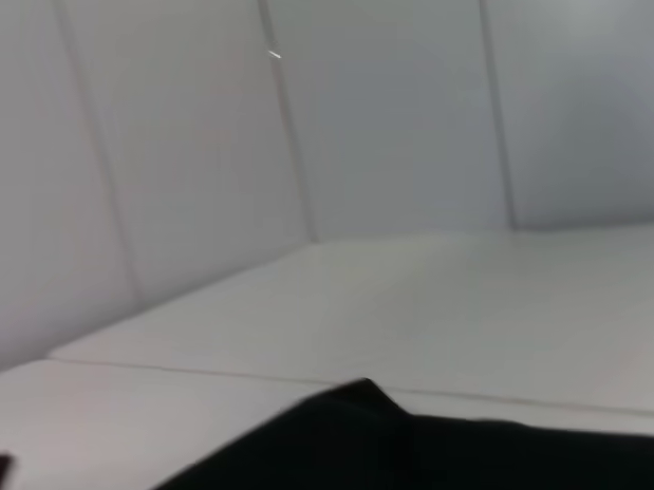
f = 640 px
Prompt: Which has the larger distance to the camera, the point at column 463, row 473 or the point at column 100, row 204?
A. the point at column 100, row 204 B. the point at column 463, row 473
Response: A

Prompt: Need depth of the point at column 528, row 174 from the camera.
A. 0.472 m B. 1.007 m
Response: B

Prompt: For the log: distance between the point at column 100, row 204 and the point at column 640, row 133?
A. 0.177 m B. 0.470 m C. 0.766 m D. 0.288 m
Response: C

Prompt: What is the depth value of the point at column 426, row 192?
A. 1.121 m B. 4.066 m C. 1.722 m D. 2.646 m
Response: A

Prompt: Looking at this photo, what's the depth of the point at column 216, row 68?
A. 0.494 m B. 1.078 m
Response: B

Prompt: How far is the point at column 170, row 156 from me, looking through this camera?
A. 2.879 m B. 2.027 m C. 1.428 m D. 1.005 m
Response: D

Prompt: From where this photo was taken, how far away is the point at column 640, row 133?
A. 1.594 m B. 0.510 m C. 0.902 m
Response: C

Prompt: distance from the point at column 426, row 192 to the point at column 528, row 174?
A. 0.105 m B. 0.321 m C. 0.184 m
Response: C

